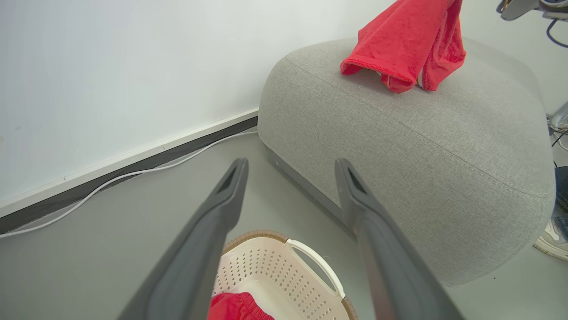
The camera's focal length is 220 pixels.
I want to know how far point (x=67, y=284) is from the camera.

0.33 m

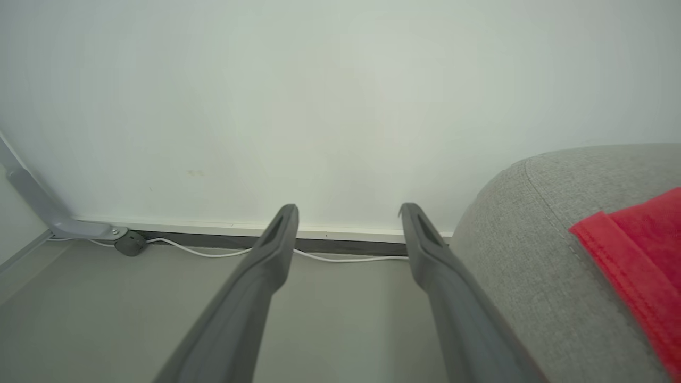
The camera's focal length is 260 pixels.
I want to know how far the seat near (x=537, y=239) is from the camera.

0.17 m

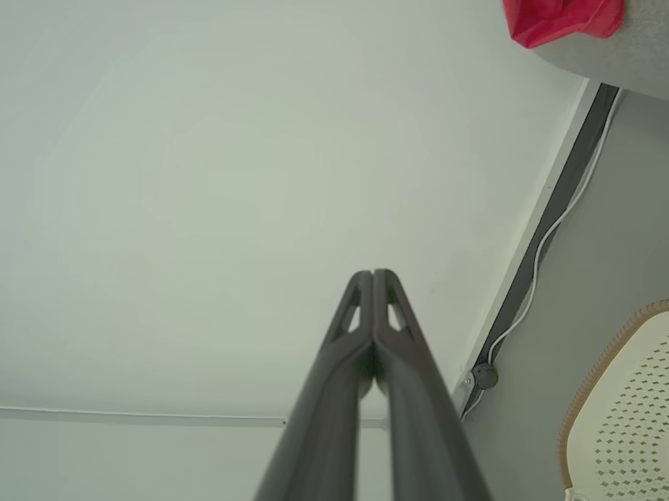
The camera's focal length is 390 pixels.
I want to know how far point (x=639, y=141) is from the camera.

0.52 m

